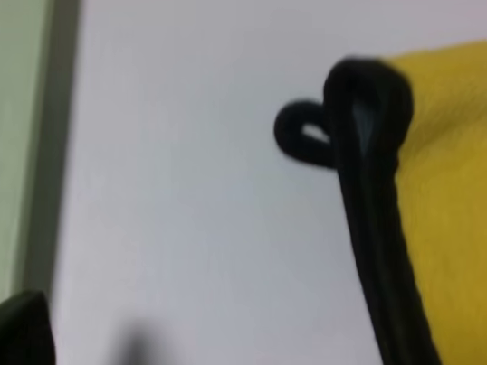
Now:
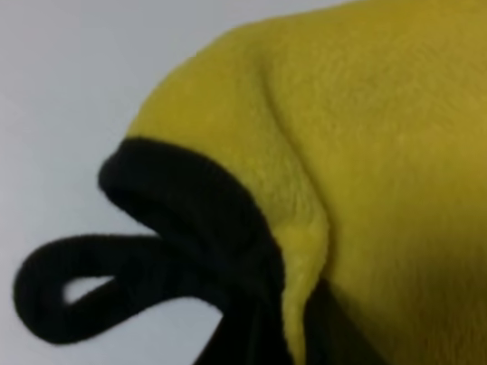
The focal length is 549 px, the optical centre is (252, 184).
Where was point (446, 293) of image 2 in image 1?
out of view
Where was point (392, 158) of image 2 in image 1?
out of view
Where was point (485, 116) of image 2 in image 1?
out of view
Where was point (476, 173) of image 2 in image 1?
out of view
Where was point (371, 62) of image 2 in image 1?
out of view
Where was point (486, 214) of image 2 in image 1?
out of view
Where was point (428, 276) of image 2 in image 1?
out of view
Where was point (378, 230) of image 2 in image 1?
out of view
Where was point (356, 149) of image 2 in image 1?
out of view
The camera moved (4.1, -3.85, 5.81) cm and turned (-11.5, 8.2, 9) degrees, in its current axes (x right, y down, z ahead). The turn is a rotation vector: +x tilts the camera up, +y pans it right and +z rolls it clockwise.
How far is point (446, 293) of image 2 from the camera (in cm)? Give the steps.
Same point in image 1: out of view, so can't triangulate
Estimated depth ≈ 11.5 cm
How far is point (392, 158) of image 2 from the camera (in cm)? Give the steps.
Same point in image 1: out of view, so can't triangulate
Estimated depth ≈ 11.4 cm
